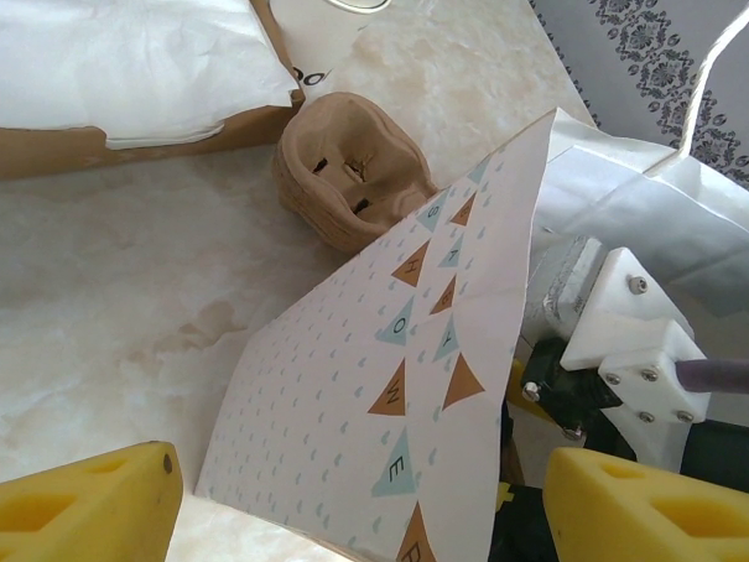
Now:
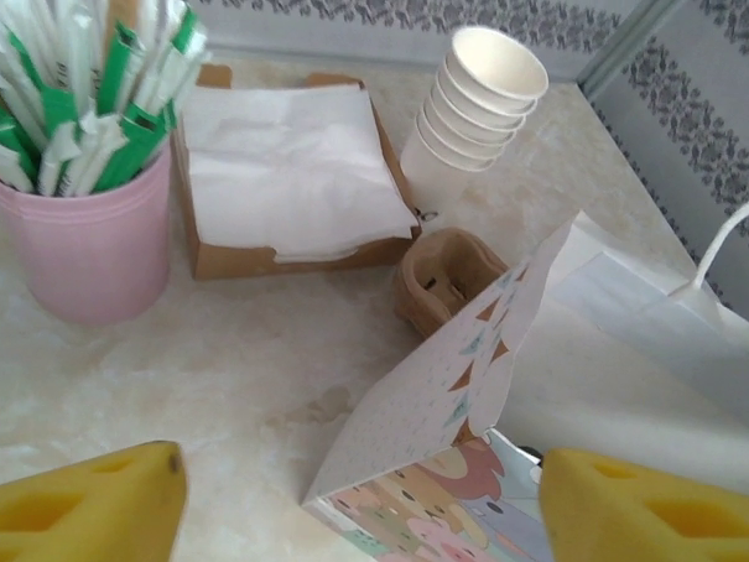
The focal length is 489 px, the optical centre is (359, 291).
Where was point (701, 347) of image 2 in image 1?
[664, 232]
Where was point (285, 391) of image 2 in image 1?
[148, 316]
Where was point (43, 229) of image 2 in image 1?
out of view
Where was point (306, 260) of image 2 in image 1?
[154, 143]
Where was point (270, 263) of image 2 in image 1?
[102, 149]
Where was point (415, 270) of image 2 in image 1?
[299, 150]
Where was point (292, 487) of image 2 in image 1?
[173, 430]
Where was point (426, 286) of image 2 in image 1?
[315, 169]
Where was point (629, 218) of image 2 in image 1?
[536, 79]
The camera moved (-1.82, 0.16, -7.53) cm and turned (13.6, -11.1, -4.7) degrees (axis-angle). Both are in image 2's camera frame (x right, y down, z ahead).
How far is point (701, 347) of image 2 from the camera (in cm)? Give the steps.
In image 1: (664, 232)
Lens distortion: small
Corrected for the turn = (664, 232) rotated by (-13.6, 11.1, 4.7) degrees = (818, 383)
Disparity in x = 818 - 701 = 117 px
Pixels from centre = 818 - 359 = 459 px
Depth = (focal length * move right - pixels from centre * move ahead) / disparity = (489 * (-1.82) - 459 * (-7.53)) / 117 = (-889.98 - (-3456.27)) / 117 = 2566.29 / 117 = 21.9 cm
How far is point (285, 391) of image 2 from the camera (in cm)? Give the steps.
In image 1: (148, 316)
Lens distortion: small
Corrected for the turn = (148, 316) rotated by (-13.6, 11.1, 4.7) degrees = (242, 417)
Disparity in x = 242 - 285 = -43 px
Pixels from centre = 242 - 359 = -117 px
Depth = (focal length * move right - pixels from centre * move ahead) / disparity = (489 * (-1.82) - (-117) * (-7.53)) / (-43) = (-889.98 - 881.01) / (-43) = -1770.99 / (-43) = 41.2 cm
